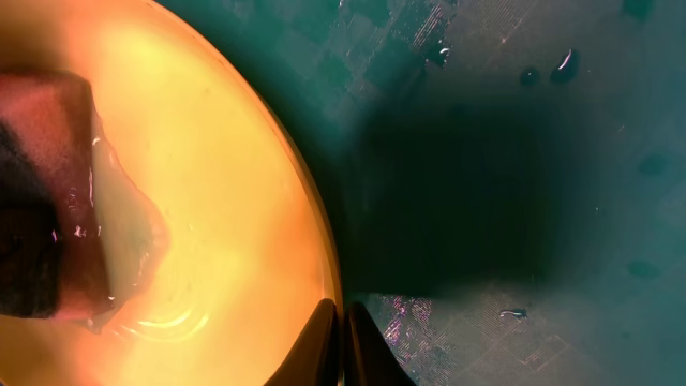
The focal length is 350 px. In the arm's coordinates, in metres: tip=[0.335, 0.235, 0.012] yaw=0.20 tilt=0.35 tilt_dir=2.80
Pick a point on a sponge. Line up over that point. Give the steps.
Sponge: at (43, 182)
Where the gripper would land: (354, 290)
Error right in the picture ≈ -0.118 m
Error up in the picture ≈ 0.028 m
Picture right, in the arm's axes = (cos(yaw), sin(yaw)) = (cos(0.20), sin(0.20)) = (0.980, 0.199)
Picture up, in the arm's axes = (-sin(yaw), cos(yaw)) = (-0.199, 0.980)
Move = error right × picture right + error up × picture up = -0.118 × (0.980, 0.199) + 0.028 × (-0.199, 0.980) = (-0.121, 0.004) m
Goal = tip + move = (0.335, 0.235) + (-0.121, 0.004) = (0.214, 0.239) m
Distance to move = √((-0.121)² + 0.004²) = 0.121 m
Lined up before moving (within 0.02 m)? 0.121 ≥ 0.02, so no
